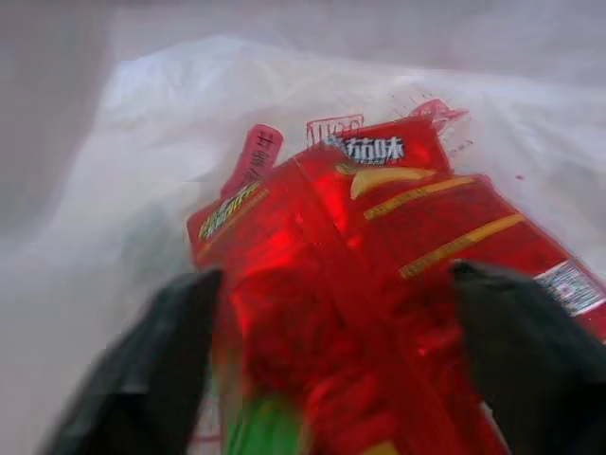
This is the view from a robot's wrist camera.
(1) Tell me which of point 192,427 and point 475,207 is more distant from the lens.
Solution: Point 475,207 lies farther out.
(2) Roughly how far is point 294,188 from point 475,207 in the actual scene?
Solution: 6.0cm or so.
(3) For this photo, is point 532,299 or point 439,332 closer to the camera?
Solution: Point 532,299, I think.
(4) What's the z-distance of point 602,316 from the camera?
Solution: Around 10.2cm.
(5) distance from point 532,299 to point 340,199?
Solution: Roughly 6.1cm in a straight line.
